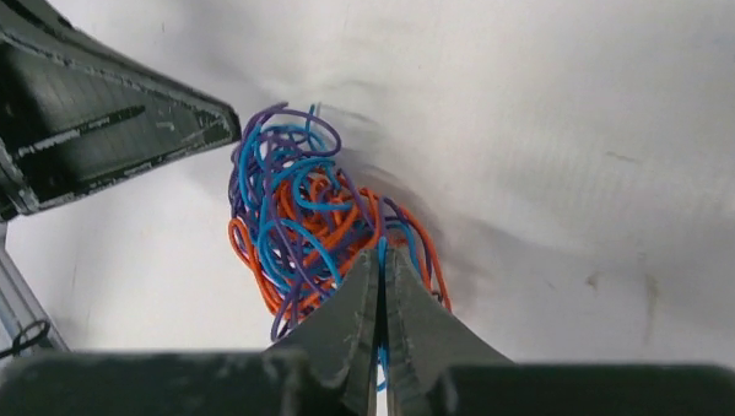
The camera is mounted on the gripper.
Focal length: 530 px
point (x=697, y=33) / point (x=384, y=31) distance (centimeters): 11
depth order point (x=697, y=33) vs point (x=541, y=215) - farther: point (x=541, y=215)
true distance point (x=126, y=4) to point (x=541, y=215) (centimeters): 34
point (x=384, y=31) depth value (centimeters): 21
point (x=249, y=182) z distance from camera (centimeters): 21
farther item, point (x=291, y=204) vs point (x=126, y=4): point (x=126, y=4)
